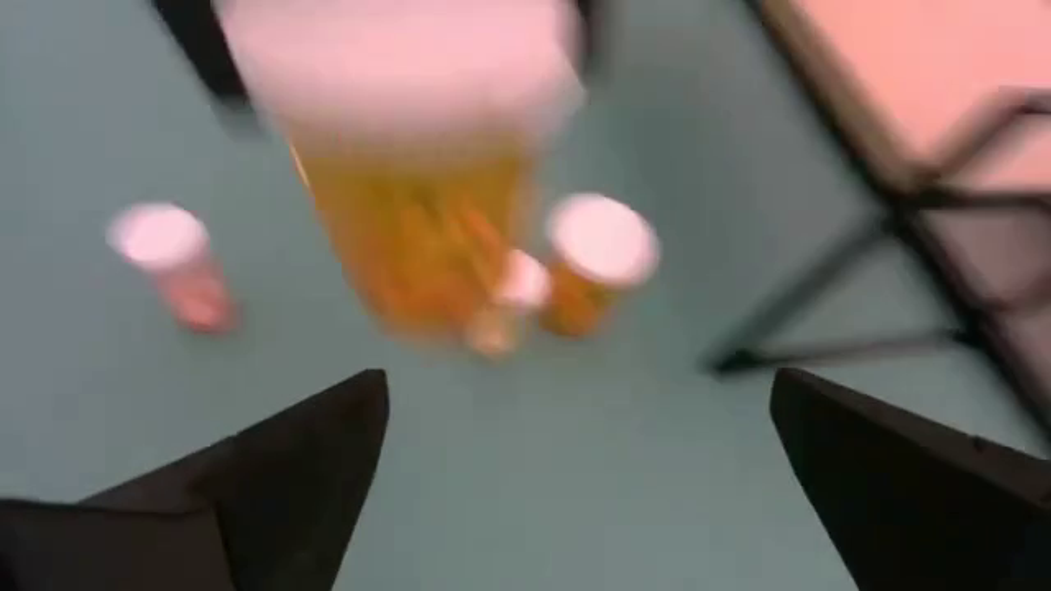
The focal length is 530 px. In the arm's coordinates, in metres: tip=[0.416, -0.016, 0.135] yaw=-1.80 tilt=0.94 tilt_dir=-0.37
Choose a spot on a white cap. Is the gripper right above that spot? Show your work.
White cap: at (603, 238)
Going straight down, the gripper lands at: (486, 516)
Error right in the image ≈ 0.039 m
Error up in the image ≈ 0.107 m
Image right, in the arm's axes = (cos(yaw), sin(yaw)) = (cos(-1.80), sin(-1.80)) = (-0.227, -0.974)
Image up, in the arm's axes = (-sin(yaw), cos(yaw)) = (0.974, -0.227)
Move = error right * image right + error up * image up = 0.039 * (-0.227, -0.974) + 0.107 * (0.974, -0.227) = (0.095, -0.062) m
New position = tip + move = (0.416, -0.016) + (0.095, -0.062) = (0.511, -0.078) m
Distance to move = sqrt(0.095^2 + (-0.062)^2) = 0.113 m
Lined up (within 0.02 m)? 0.113 >= 0.02, so no
